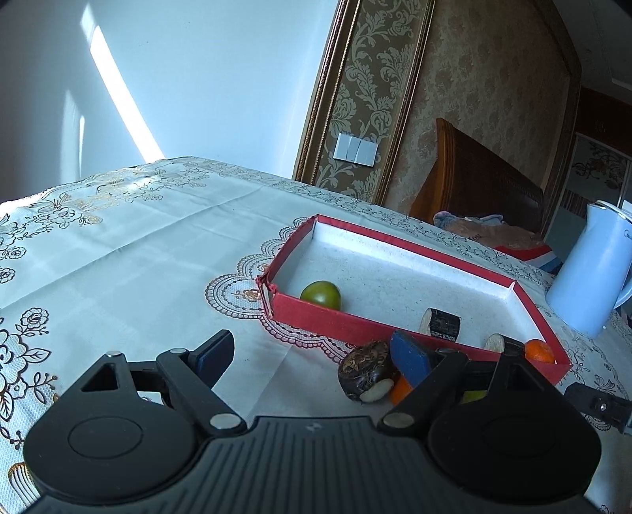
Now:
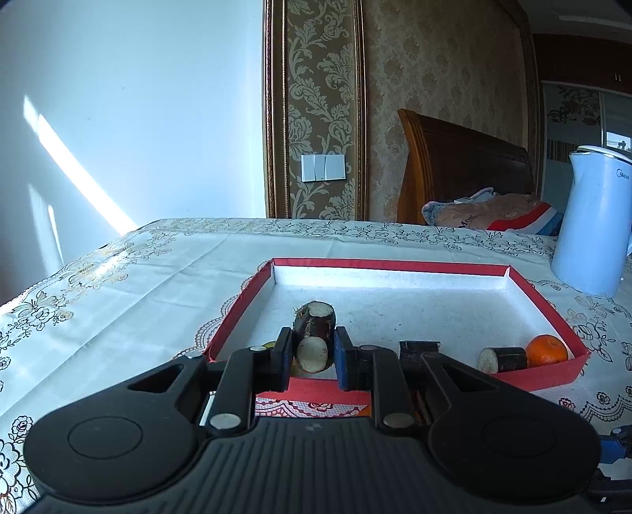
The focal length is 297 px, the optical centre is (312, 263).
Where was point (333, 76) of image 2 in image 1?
[388, 70]
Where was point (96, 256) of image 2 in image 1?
[126, 173]
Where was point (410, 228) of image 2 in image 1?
[428, 227]
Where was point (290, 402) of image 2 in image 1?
[329, 339]
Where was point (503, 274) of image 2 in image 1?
[508, 285]
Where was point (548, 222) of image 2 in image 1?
[546, 263]
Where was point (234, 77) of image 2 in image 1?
[297, 43]
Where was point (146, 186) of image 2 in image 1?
[184, 122]
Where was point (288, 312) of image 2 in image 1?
[324, 266]
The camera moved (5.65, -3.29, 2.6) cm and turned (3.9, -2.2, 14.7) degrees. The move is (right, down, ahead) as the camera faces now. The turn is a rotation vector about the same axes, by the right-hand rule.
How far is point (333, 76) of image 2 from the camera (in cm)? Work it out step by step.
In image 1: (388, 70)
Lens distortion: too large to triangulate
Depth: about 88.2 cm
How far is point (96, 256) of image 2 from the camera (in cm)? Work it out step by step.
In image 1: (126, 173)
Lens distortion: too large to triangulate
Depth: about 48.3 cm
